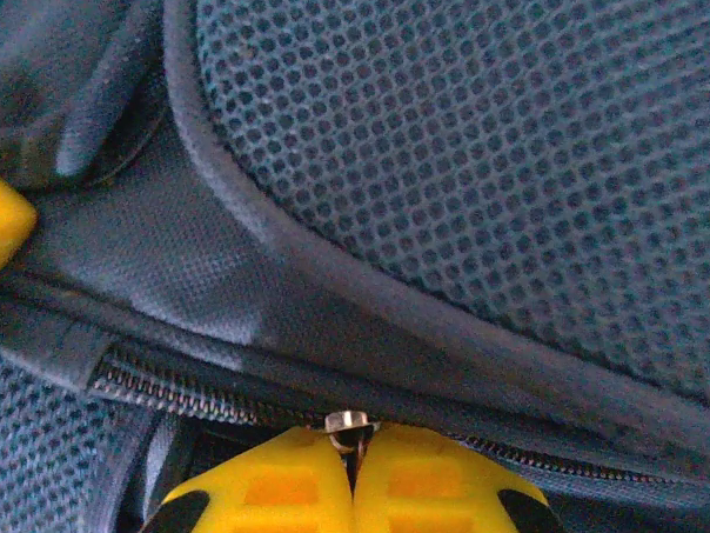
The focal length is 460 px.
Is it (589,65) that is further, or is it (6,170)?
(6,170)

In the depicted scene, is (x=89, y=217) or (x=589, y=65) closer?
(x=589, y=65)

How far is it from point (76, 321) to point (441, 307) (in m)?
0.07

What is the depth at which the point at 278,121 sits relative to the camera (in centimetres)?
7.0

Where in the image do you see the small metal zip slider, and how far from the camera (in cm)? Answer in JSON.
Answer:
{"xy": [345, 422], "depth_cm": 8.0}

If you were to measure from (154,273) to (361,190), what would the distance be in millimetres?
42

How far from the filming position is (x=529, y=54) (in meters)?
0.07

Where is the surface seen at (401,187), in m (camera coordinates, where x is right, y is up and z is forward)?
(0.007, 0.012, 0.069)

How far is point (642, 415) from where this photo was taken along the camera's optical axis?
0.211 ft

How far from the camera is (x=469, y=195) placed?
6.8 cm

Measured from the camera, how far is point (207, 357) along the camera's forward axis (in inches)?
3.19

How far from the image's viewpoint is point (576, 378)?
66 mm

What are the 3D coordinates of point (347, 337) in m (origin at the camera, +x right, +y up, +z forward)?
(-0.001, -0.012, 0.080)

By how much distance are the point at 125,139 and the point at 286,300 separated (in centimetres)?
4.7

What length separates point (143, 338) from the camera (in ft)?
0.27

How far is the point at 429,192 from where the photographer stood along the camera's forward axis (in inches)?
2.71
